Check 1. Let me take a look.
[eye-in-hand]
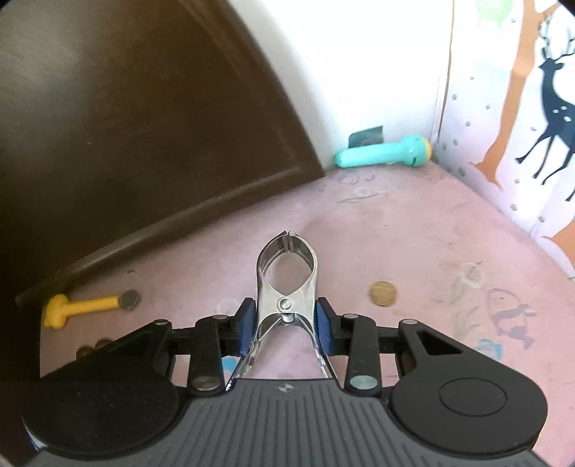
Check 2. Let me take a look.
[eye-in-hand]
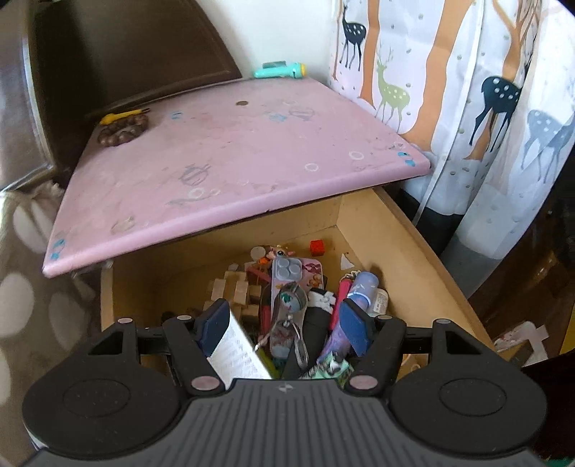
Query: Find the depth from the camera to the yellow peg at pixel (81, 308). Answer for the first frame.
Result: Around 16.9 centimetres.
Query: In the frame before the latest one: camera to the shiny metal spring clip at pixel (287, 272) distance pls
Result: Maybe 19.3 centimetres.
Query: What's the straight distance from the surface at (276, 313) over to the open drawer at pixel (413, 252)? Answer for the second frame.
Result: I get 18.4 centimetres.
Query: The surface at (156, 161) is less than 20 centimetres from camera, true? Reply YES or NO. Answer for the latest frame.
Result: NO
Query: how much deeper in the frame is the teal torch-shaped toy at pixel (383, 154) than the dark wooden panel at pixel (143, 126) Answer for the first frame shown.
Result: That's about 11.8 centimetres.
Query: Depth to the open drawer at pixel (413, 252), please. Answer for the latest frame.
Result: Around 29.3 centimetres.
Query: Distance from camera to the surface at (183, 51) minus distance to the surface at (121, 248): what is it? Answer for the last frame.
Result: It's 17.0 centimetres farther away.
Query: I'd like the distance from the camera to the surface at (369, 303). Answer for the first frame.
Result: Looks like 17.0 centimetres.
